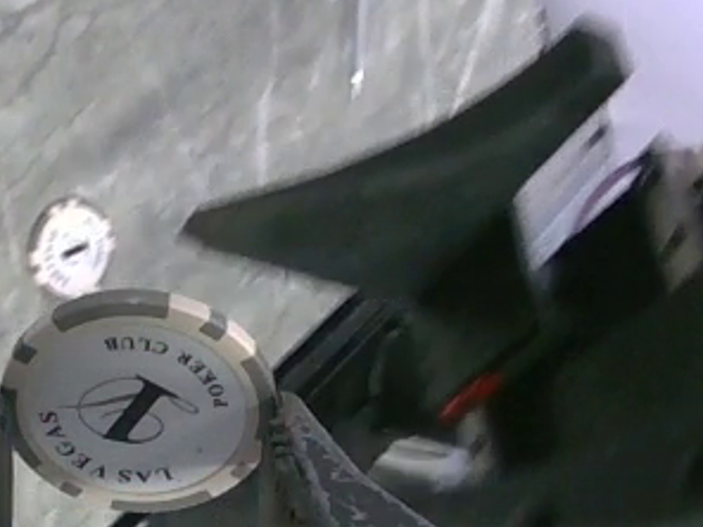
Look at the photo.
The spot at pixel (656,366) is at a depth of 0.235 meters.
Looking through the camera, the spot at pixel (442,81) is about 0.590 meters away.
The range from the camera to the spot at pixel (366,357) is 0.538 meters.
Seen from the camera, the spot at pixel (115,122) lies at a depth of 0.399 meters.
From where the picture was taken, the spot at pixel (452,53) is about 0.594 meters away.
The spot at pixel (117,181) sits 0.402 meters from the camera.
